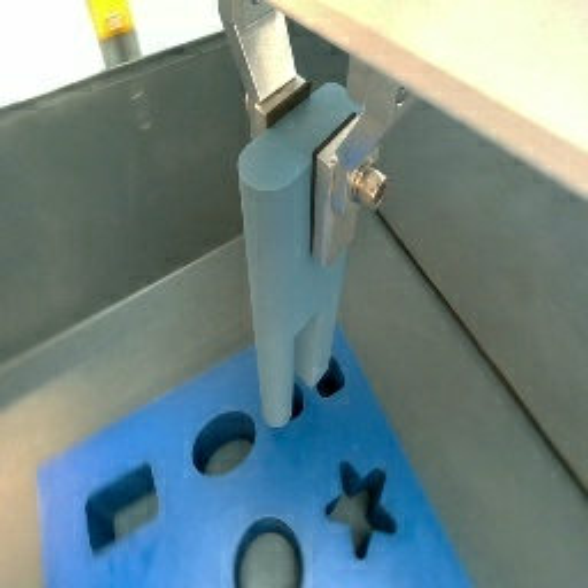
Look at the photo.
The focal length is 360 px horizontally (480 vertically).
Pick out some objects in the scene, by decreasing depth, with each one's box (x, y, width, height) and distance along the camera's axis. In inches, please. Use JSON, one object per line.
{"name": "yellow and gray cylinder", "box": [87, 0, 53, 69], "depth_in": 11.8}
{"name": "blue shape sorting board", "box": [39, 333, 432, 255], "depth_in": 10.4}

